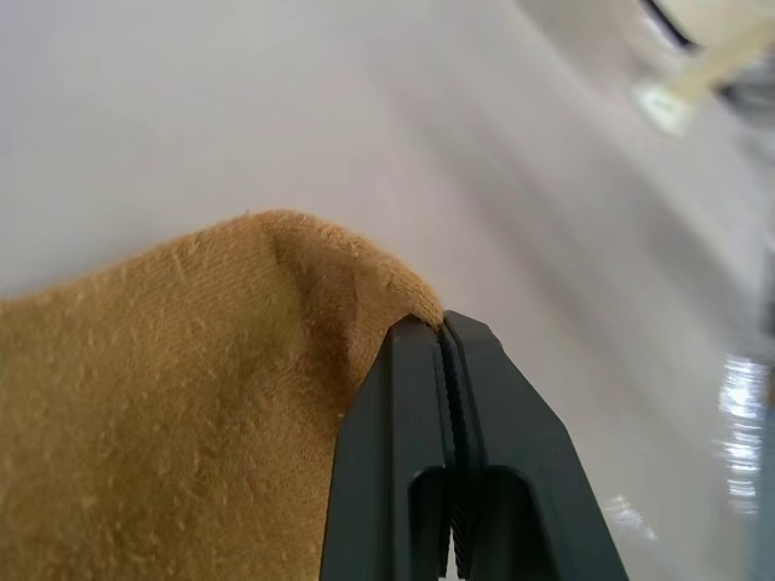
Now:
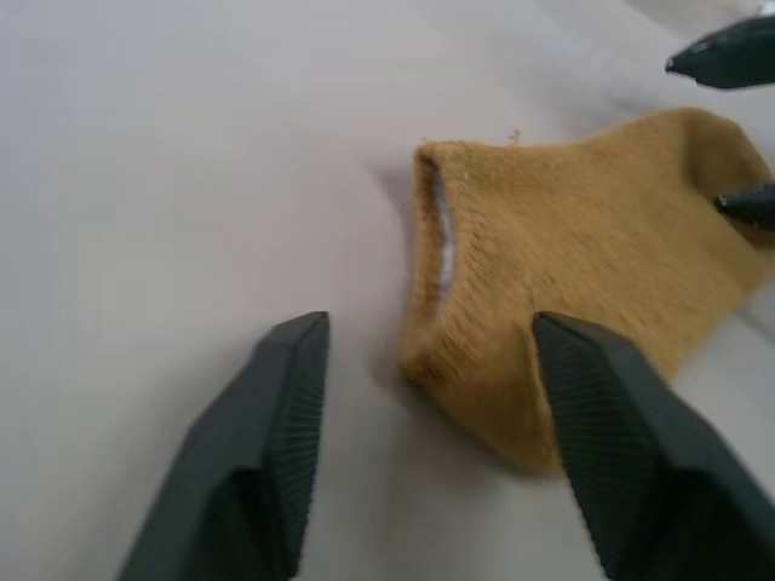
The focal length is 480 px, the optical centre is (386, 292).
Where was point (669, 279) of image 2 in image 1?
hidden
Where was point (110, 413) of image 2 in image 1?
out of view
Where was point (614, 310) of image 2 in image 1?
hidden
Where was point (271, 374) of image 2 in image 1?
on the gripper
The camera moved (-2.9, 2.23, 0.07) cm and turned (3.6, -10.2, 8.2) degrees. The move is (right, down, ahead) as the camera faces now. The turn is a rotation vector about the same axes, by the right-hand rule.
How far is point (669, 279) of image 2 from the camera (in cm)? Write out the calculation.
Same point in image 1: hidden, so can't triangulate
Estimated depth ≈ 14.7 cm
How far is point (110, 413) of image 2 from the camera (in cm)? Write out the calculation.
Same point in image 1: out of view, so can't triangulate
Estimated depth ≈ 8.1 cm
